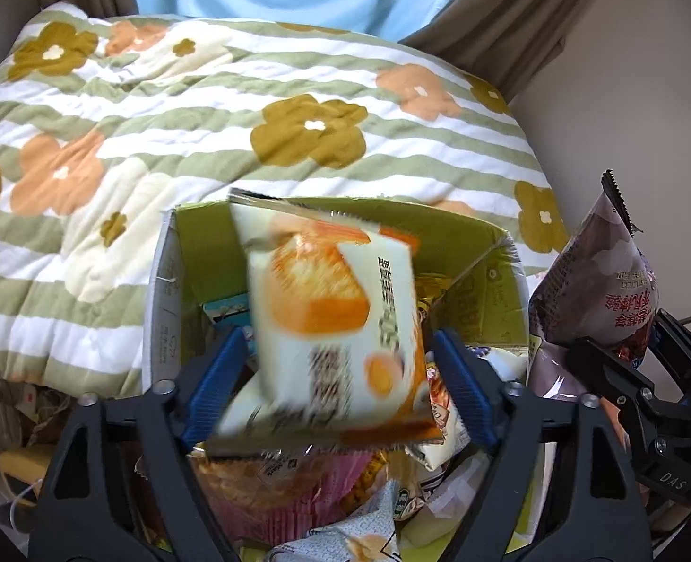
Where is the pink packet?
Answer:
Inside the open box
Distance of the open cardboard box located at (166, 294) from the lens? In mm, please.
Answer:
The open cardboard box located at (166, 294) sits about 127 millimeters away.
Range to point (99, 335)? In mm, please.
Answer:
Roughly 336 millimeters from the viewpoint.
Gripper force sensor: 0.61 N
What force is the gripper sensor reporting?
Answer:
0.61 N
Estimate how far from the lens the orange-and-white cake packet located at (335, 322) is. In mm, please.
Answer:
Estimated at 96 millimeters.
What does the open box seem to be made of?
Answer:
Cardboard
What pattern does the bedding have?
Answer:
It has green and white stripes with large flowers on it.
